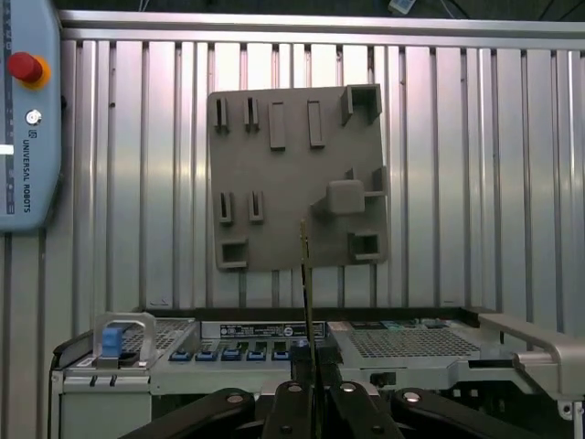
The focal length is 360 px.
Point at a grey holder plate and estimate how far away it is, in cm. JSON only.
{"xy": [295, 153], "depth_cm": 43.5}
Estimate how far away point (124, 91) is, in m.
0.438
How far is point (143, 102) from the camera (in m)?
0.444
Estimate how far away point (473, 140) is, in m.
0.453
